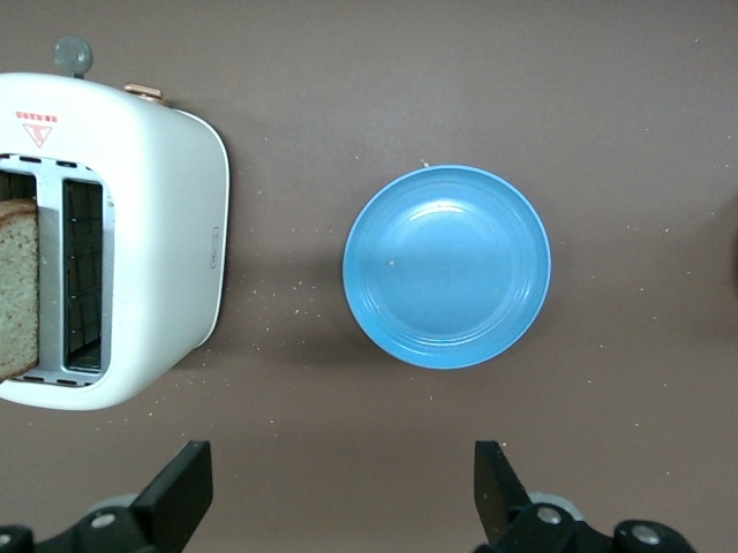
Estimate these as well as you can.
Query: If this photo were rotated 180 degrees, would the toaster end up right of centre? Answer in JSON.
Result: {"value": "yes"}
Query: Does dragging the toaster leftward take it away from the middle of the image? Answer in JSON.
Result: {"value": "yes"}
